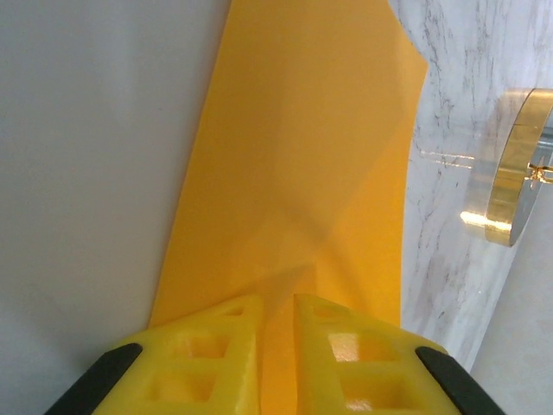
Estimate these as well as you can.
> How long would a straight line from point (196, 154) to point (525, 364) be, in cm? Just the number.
76
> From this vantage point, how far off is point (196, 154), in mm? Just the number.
67
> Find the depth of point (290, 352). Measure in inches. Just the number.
4
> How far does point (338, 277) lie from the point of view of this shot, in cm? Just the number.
12
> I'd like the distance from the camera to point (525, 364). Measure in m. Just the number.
0.59
